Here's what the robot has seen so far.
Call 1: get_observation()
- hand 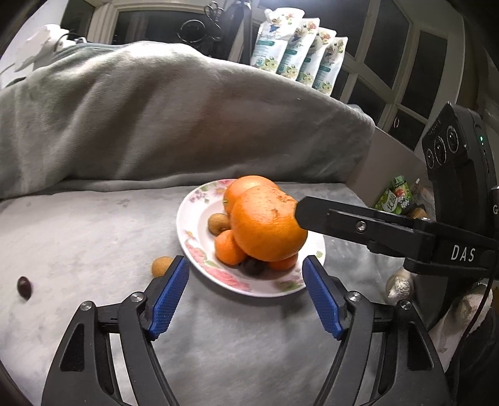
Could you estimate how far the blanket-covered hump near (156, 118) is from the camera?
21.6 centimetres.

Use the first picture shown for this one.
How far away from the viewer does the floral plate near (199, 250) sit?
18.6 centimetres.

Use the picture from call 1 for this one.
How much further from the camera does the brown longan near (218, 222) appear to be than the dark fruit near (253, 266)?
2.9 centimetres.

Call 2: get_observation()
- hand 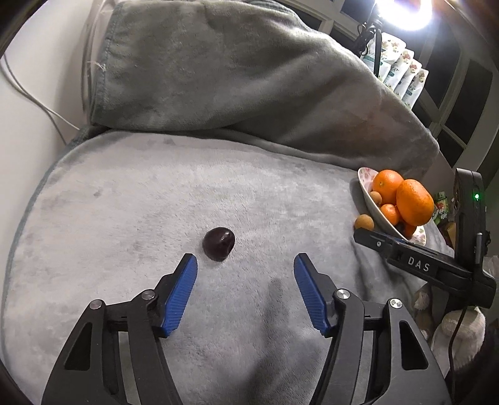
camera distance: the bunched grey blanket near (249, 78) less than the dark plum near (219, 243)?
Nope.

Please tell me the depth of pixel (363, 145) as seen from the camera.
32.0 centimetres.

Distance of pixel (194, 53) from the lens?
16.9 centimetres.

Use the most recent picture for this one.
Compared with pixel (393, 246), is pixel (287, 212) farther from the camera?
Yep.

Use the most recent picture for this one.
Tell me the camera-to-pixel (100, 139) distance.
17.9 centimetres.

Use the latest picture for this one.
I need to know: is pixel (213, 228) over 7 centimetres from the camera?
Yep.

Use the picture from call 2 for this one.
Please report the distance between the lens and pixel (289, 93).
21.8 centimetres.

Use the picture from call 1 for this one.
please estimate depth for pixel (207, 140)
26.4 centimetres.

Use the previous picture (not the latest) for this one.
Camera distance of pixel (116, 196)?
23.1 centimetres.

